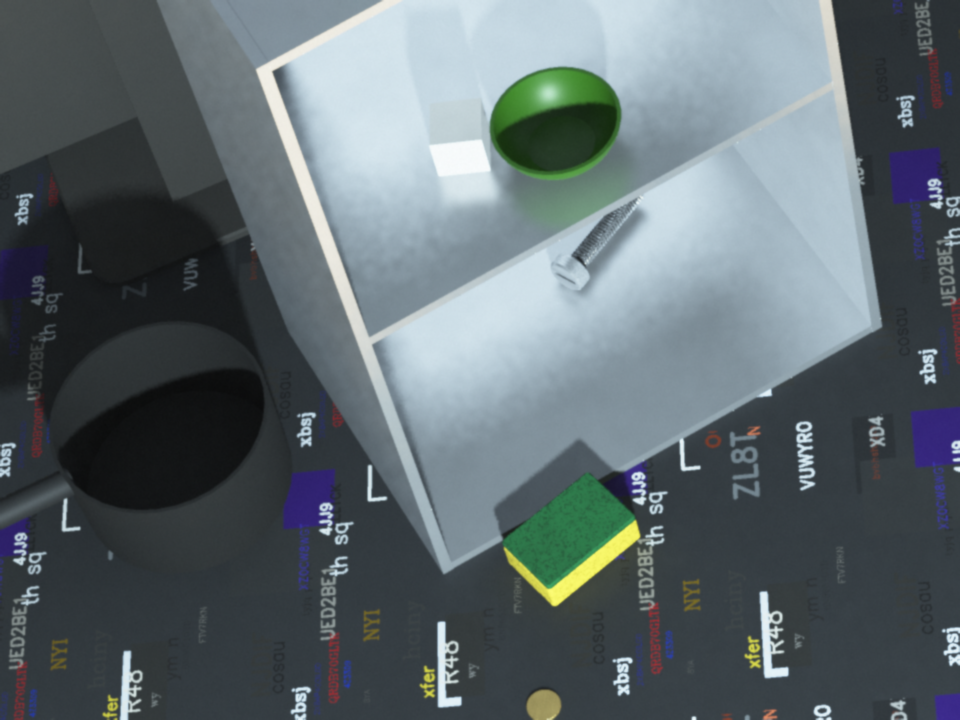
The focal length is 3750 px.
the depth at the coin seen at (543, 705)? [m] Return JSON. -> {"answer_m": 2.73}
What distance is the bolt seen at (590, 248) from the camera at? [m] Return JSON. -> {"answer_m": 2.91}
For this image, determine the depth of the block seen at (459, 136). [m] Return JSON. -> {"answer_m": 2.58}
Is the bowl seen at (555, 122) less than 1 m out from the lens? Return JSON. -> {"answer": false}
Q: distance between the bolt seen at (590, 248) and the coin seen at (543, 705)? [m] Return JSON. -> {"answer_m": 0.38}
